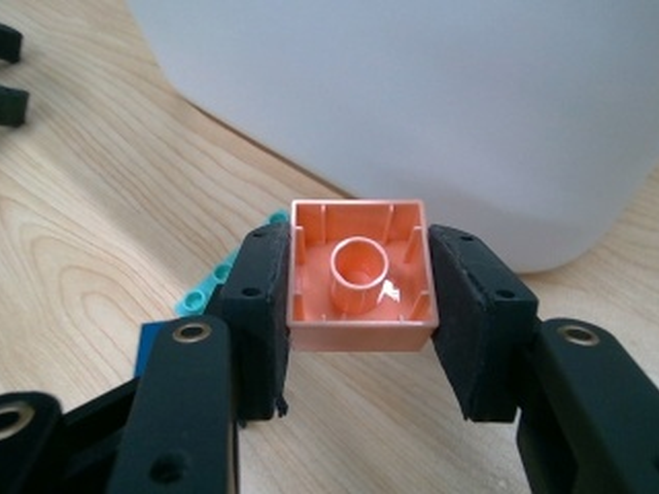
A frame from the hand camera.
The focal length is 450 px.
the surface at (x=246, y=99) camera distance: 8 inches
the surface at (x=42, y=383) distance from viewpoint: 7 inches
the surface at (x=272, y=75) camera range: 7 inches
depth to the surface at (x=1, y=330): 8 inches
the white bin located at (x=464, y=101) depth from viewpoint: 5 inches
farther target (the surface at (x=272, y=385), the surface at (x=567, y=225)): The surface at (x=567, y=225)
the surface at (x=555, y=64) range from camera: 4 inches
